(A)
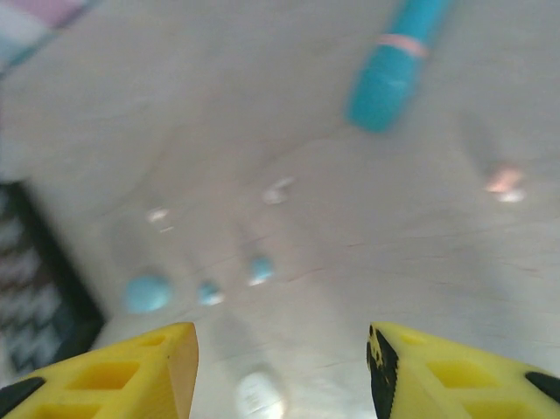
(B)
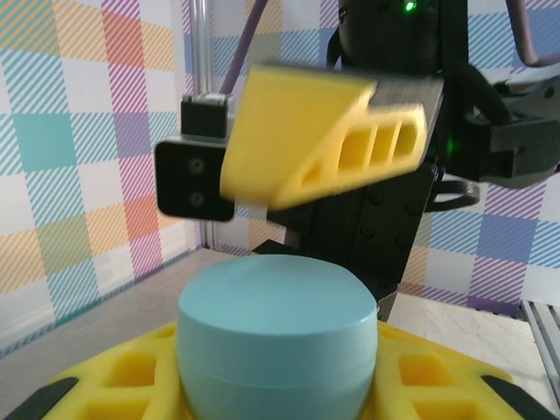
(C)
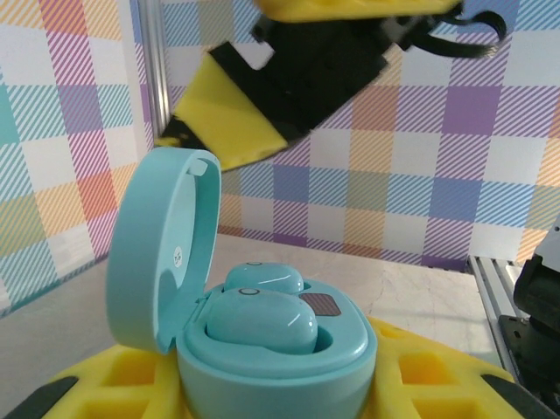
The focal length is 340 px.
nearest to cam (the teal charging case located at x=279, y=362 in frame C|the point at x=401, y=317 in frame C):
the teal charging case located at x=279, y=362 in frame C
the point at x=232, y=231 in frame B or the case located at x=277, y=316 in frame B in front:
the case located at x=277, y=316 in frame B
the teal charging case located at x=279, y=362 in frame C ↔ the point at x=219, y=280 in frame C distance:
599 mm
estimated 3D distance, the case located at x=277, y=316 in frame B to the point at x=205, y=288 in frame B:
18 mm
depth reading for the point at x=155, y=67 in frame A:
461 mm
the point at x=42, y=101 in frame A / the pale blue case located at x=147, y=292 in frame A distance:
455 mm
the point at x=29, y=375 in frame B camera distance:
465 mm
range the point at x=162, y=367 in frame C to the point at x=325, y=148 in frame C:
727 mm
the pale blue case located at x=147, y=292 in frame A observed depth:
397 mm
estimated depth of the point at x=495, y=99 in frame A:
258 mm
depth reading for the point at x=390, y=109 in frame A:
265 mm
